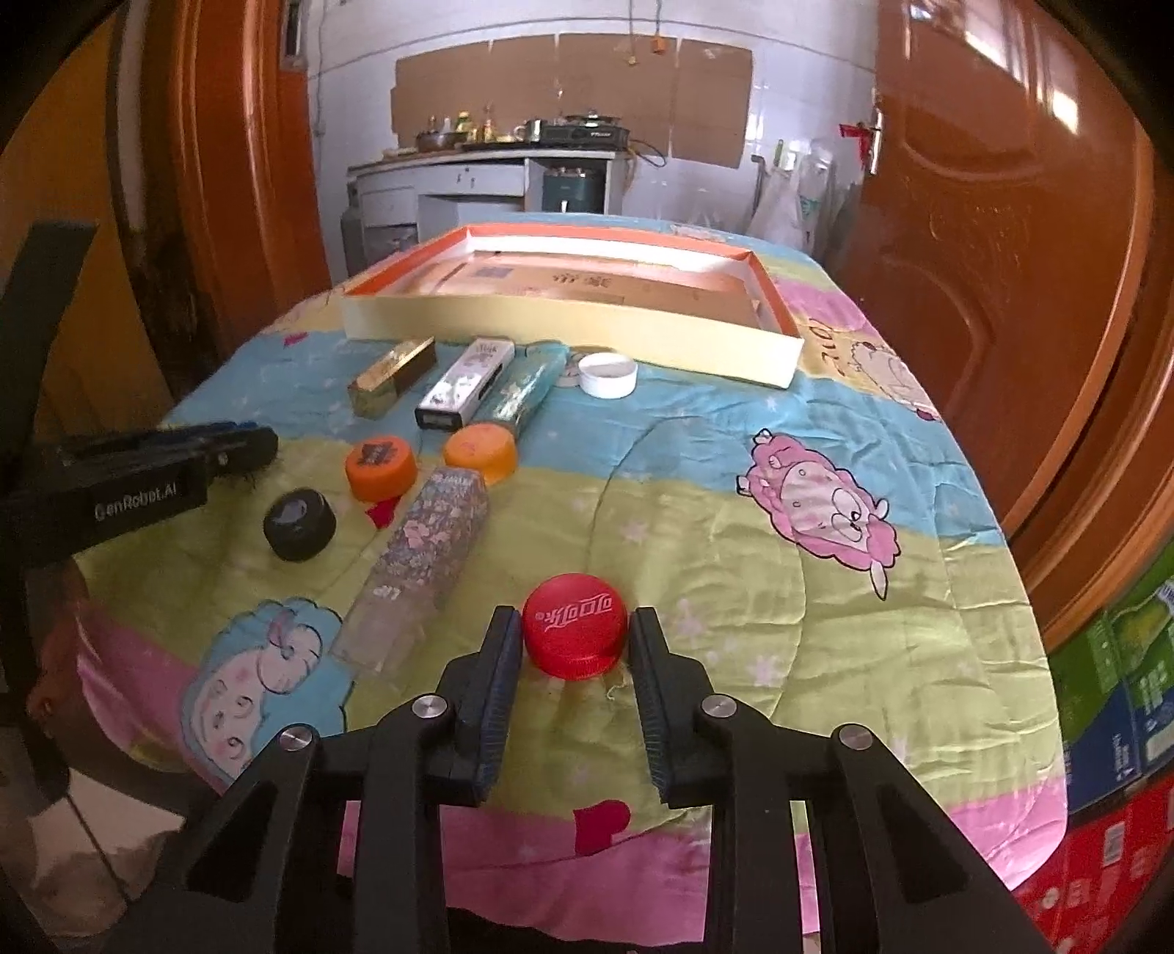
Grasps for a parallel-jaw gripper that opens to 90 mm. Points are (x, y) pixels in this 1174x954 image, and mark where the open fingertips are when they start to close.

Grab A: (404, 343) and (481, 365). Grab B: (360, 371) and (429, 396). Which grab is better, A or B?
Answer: B

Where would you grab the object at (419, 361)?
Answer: [[351, 379], [440, 384]]

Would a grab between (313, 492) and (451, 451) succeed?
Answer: No

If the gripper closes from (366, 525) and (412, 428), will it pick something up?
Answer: Yes

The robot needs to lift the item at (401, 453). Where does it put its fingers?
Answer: [[358, 528], [400, 426]]

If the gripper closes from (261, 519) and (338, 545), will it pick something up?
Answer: Yes

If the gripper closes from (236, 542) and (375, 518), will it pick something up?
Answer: Yes

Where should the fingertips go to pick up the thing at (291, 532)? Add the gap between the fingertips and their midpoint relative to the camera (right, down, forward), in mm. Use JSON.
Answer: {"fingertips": [[299, 485], [313, 574]], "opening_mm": 53, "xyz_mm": [-109, 9, 156]}

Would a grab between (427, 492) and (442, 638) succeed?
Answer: No

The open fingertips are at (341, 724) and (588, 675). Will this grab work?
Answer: No

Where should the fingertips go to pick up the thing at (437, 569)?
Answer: [[368, 562], [481, 594]]

